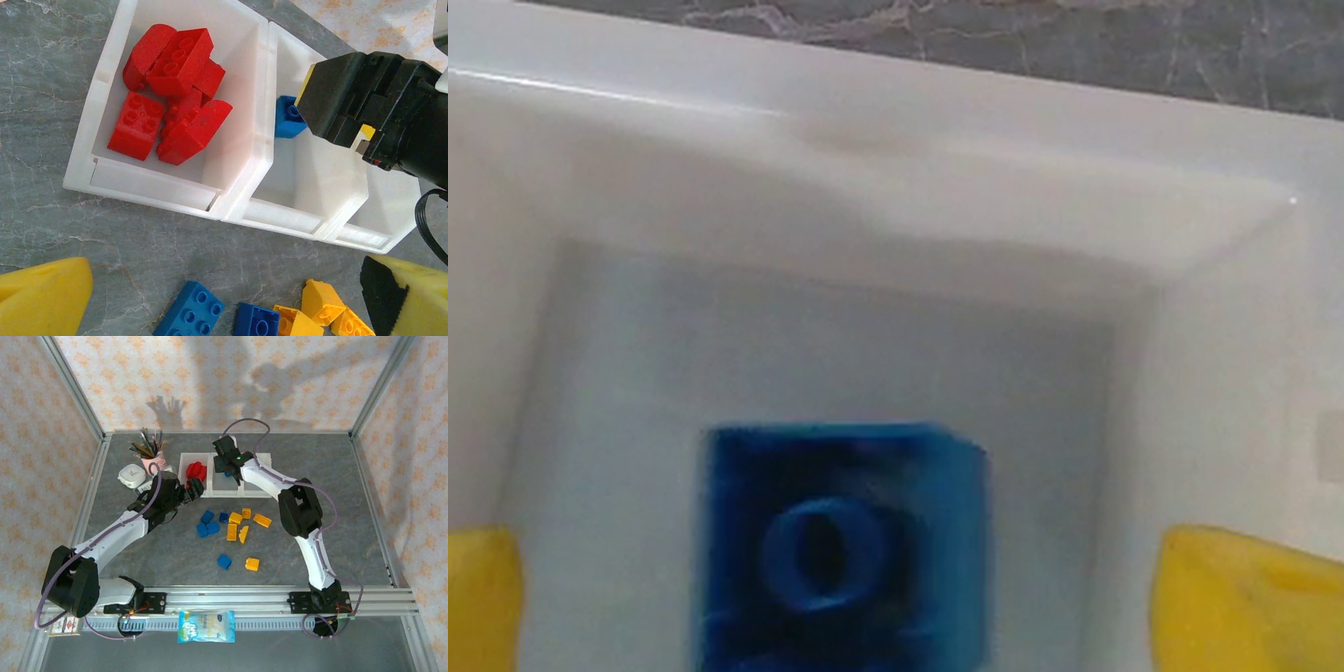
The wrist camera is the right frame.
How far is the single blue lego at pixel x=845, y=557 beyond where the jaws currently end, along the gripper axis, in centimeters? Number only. 2.9
